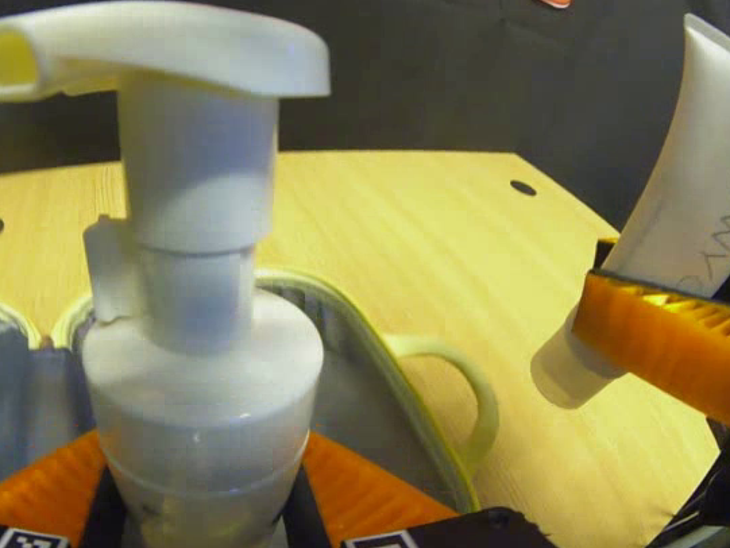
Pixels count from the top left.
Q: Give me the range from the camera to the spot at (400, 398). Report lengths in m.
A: 0.261 meters
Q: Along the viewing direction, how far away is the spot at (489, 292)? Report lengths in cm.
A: 48.6 centimeters
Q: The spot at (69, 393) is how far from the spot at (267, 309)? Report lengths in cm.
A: 19.3 centimeters
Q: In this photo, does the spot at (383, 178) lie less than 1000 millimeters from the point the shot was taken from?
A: Yep
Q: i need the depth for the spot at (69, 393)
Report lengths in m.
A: 0.200 meters
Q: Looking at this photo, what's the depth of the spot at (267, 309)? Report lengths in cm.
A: 9.5 centimeters
